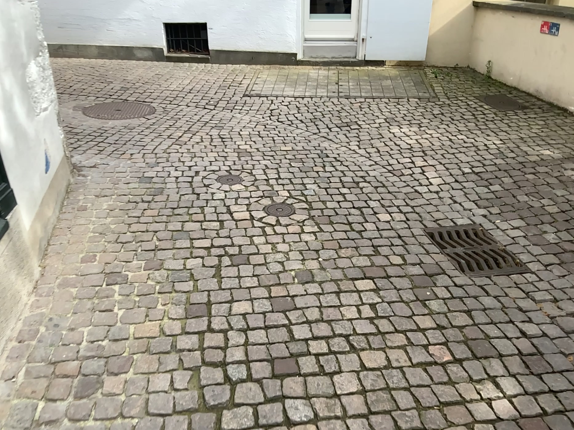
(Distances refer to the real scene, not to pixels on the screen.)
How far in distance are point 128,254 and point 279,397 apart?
1265 mm

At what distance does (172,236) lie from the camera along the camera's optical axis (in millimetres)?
2855

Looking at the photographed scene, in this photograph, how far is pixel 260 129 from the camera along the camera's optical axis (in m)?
4.66

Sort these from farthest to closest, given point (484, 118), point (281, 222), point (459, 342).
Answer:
1. point (484, 118)
2. point (281, 222)
3. point (459, 342)

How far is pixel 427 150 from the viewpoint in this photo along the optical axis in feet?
13.8

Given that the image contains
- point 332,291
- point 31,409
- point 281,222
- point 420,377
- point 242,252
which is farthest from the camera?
point 281,222

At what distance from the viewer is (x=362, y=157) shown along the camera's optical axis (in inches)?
160

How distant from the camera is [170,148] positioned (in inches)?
164

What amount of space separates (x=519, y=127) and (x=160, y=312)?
3.91m

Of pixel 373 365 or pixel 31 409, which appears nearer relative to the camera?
pixel 31 409

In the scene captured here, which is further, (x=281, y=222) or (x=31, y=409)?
(x=281, y=222)

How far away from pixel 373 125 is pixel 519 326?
2941 millimetres

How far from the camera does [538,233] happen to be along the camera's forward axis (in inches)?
118

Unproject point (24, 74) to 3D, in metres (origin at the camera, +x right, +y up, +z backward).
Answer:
(-1.39, 0.75, -2.61)

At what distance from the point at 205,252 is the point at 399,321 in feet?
3.62

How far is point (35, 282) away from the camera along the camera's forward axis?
2342 mm

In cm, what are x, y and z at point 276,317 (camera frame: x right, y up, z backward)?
(-5, -46, -222)

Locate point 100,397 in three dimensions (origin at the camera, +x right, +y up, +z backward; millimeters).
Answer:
(-667, -656, -1761)

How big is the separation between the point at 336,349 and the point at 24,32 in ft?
7.66

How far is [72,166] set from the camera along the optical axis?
144 inches

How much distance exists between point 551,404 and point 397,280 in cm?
89

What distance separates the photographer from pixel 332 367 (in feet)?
6.40

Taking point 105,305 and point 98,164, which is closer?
point 105,305
